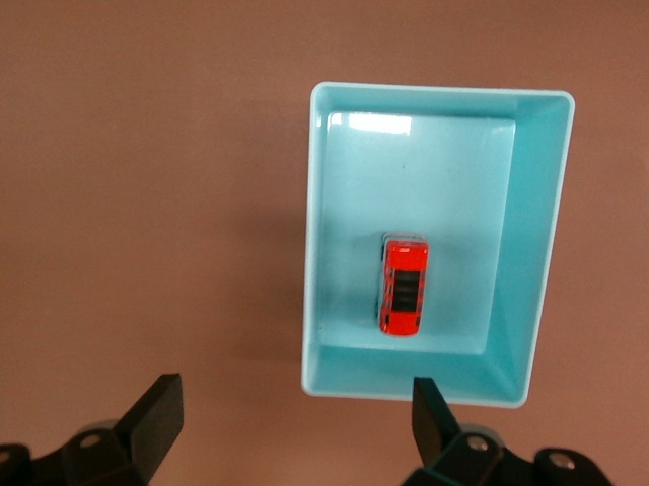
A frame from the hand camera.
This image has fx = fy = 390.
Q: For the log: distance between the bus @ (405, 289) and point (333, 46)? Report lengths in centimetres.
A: 29.0 cm
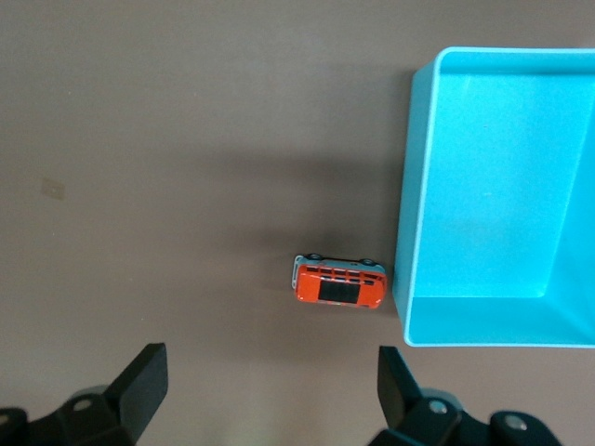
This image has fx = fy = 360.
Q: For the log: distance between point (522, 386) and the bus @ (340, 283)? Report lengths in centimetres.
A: 37.2 cm
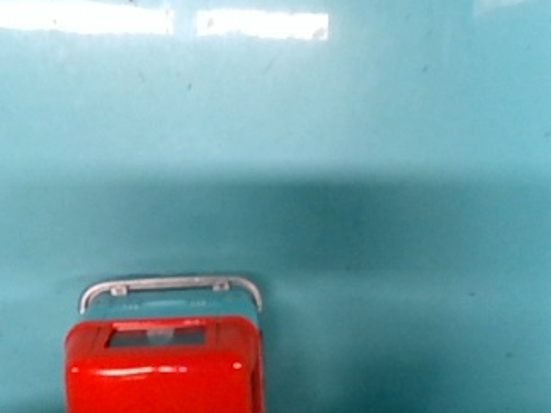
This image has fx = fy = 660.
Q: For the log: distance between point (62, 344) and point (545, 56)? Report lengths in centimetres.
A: 16.6 cm
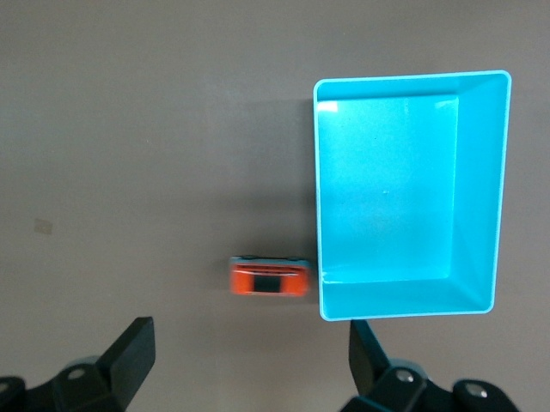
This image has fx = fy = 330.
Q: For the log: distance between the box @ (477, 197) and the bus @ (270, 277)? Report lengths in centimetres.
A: 31.6 cm
